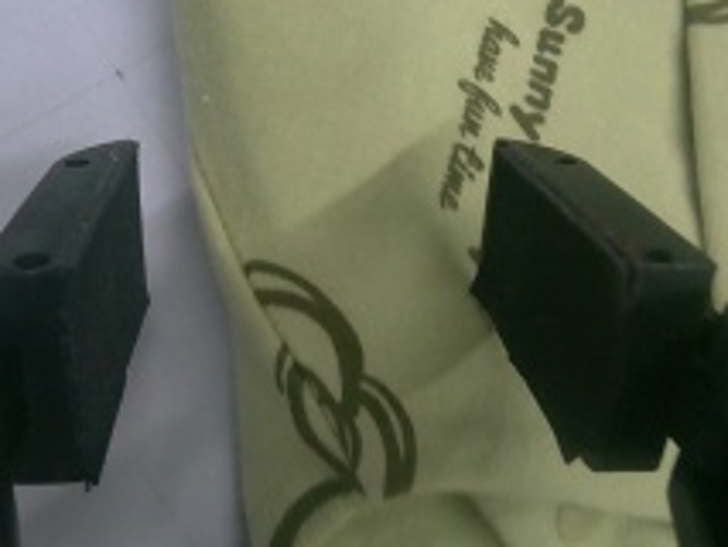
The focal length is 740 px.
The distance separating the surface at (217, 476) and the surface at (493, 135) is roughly 6.7cm.
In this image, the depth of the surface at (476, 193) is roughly 11.4cm.
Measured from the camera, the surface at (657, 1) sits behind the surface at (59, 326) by 6.2cm.
